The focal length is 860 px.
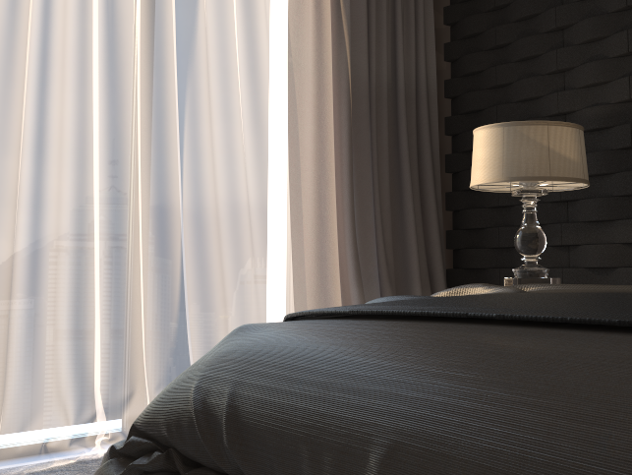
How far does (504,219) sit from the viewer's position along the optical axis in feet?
13.7

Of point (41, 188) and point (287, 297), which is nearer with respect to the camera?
point (41, 188)

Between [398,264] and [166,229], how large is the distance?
1.31 m

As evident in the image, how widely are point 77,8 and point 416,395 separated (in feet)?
8.44

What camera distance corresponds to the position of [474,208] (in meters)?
4.29

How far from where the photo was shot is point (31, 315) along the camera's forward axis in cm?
323

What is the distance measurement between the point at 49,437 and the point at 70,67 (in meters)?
1.36

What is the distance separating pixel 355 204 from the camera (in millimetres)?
4181

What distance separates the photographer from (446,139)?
4615 millimetres

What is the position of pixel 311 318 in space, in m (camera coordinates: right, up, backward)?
(-0.01, -0.19, -2.07)

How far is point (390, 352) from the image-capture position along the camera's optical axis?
141 centimetres

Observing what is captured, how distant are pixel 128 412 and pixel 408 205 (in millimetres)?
1686

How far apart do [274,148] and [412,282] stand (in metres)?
0.97

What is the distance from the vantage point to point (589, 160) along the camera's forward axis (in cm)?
366

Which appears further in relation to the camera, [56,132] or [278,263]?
[278,263]

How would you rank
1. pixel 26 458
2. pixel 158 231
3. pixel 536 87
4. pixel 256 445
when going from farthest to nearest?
pixel 536 87, pixel 158 231, pixel 26 458, pixel 256 445

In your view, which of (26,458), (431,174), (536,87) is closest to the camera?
(26,458)

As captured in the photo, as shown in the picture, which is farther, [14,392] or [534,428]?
[14,392]

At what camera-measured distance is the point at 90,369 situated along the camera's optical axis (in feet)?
10.8

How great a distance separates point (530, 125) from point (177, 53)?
1.52 meters

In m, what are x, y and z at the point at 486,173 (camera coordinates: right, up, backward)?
(0.64, 0.24, -3.22)

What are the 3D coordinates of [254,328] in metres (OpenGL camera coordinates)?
(-0.13, -0.20, -1.94)

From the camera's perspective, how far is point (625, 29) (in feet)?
11.6
